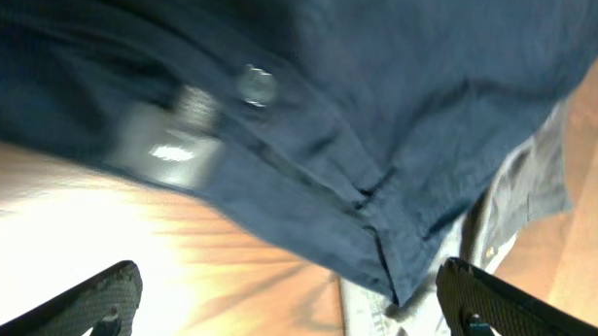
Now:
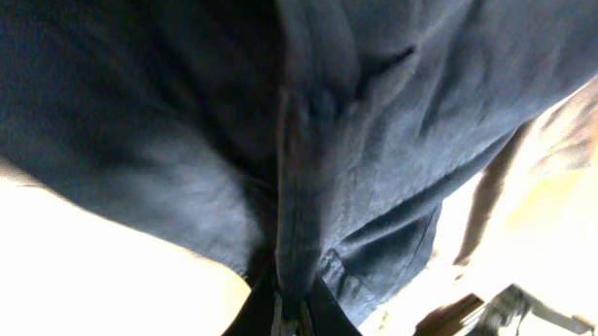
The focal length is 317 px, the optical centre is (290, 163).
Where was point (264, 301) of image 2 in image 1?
on the gripper
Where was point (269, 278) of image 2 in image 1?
on the gripper
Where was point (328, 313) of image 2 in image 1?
on the gripper
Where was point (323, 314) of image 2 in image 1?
on the gripper
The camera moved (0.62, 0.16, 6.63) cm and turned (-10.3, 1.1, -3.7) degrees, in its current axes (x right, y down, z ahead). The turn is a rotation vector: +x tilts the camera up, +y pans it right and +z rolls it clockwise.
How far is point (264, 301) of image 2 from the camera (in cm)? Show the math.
In image 1: it moves with the camera, so can't triangulate
Depth: about 6.8 cm
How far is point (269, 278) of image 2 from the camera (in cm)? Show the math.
In image 1: it moves with the camera, so can't triangulate
Depth: about 8.0 cm
